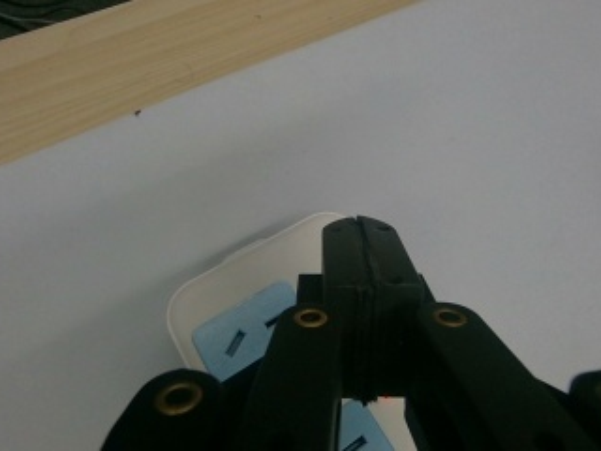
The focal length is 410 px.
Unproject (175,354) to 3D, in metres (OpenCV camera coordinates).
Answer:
(-0.045, 0.046, 0.148)

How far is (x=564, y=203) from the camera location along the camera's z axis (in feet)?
0.610

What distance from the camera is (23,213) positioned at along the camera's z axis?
0.545 ft

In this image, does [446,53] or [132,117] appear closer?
[132,117]

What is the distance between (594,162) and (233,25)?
21.1cm

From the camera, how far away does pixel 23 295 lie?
0.504 feet

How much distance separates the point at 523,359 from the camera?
0.157 m

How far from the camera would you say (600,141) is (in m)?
0.202

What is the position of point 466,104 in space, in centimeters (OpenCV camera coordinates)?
(8.5, -6.2, 20.5)

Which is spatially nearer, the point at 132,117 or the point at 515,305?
the point at 515,305

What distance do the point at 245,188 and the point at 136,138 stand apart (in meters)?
0.054

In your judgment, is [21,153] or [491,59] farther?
[491,59]

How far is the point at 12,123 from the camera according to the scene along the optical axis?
20.6 cm

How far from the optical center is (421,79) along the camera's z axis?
0.688 ft

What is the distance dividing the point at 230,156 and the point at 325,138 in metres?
0.045

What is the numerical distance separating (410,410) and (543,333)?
117 mm

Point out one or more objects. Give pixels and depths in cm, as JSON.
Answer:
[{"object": "wooden strip", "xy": [59, 94], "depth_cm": 21.4}]

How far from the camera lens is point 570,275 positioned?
0.172m
